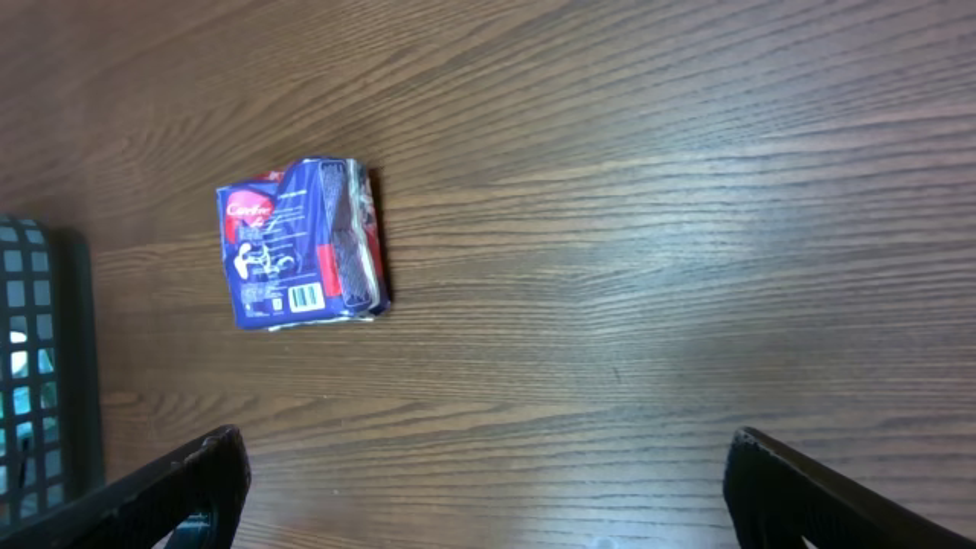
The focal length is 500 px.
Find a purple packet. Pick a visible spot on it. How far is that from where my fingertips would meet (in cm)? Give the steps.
Where the fingertips would meet: pixel (482, 454), depth ≈ 9.5 cm
Purple packet: pixel (299, 235), depth ≈ 36.7 cm
Forward = object depth - fingertip depth = 36.7 - 9.5 = 27.2 cm
Right of the fingertips ≈ -13.6 cm
Down from the fingertips ≈ -6.2 cm
Straight-line distance = √(forward² + right² + down²) = √(27.2² + (-13.6)² + (-6.2)²) = 31.0 cm
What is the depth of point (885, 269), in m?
0.269
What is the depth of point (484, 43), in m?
0.367
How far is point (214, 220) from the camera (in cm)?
49.0
